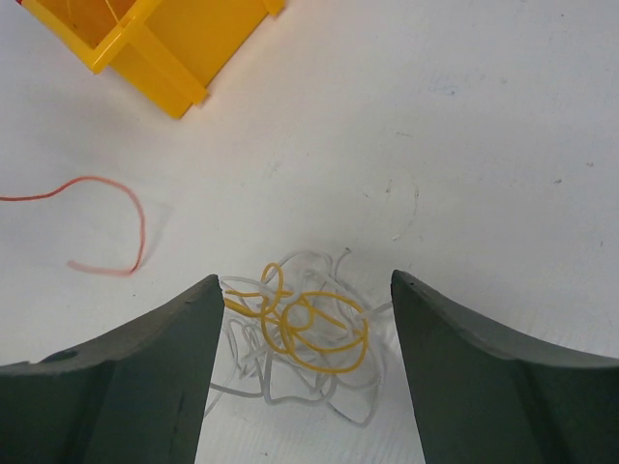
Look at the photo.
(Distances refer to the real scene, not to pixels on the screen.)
Q: Measure the straight-line distance from point column 264, row 445 to point column 23, row 204. Reply in plain English.
A: Around 29.9 cm, point to point.
Q: distance from camera to point column 299, row 162? Reply in plain English.
A: It's 24.6 cm away.
Q: Length of the straight line joining point column 399, row 366 and point column 299, row 162? Reply in plain English.
A: 13.7 cm
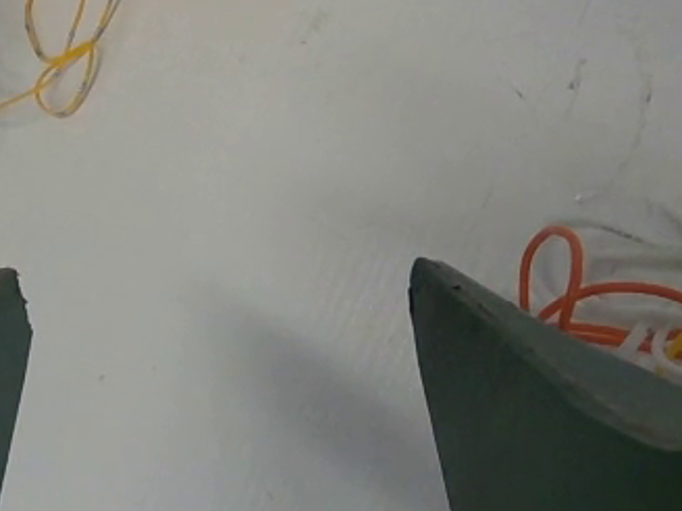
Q: Measure the straight-line distance from point column 167, row 127 to point column 163, row 269. Reply in plain English.
A: Around 4.7 cm, point to point.
Q: distance from camera to point column 163, row 269? Reply in plain English.
A: It's 24.5 cm away.
Q: Length of the straight line joining point column 500, row 212 and point column 566, row 302? Reply in plain English.
A: 2.7 cm
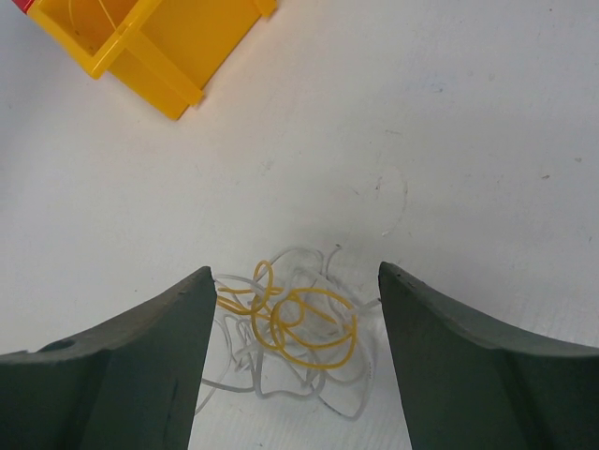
Q: Measure the straight-line distance from point column 496, row 249 to point column 524, row 130. Reply in plain English.
A: Around 6.8 cm, point to point.
Q: distance from camera to point column 147, row 52? Reply in plain English.
A: It's 23.4 cm away.
Q: Length of the straight line joining point column 386, row 287 and point column 299, row 309? Reply in plain English.
A: 8.6 cm
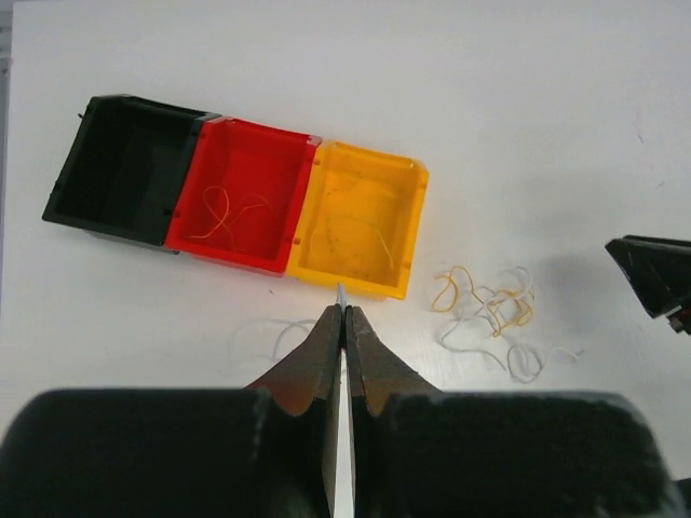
Q: Measure the straight-line distance from point column 610, row 70 to point column 385, row 356. Reply in plain English.
A: Around 67.3 cm, point to point.
Q: distance from camera to point column 610, row 70? Reply in plain English.
A: It's 58.5 cm away.
Q: Length of the straight line joining point column 663, row 371 and point column 370, row 69? Reply in plain English.
A: 51.6 cm
